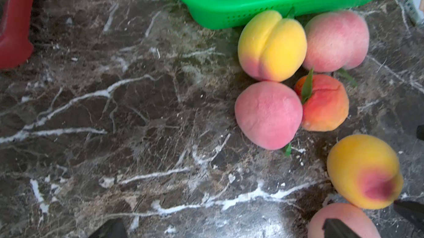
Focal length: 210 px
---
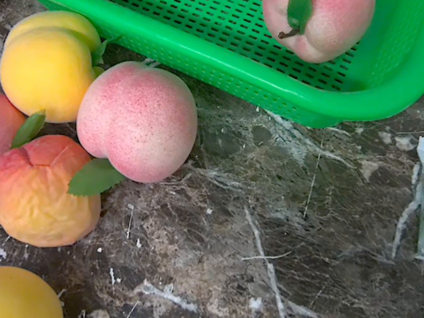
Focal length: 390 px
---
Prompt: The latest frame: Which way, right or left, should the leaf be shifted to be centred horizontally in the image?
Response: right

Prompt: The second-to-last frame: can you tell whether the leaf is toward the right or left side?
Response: right

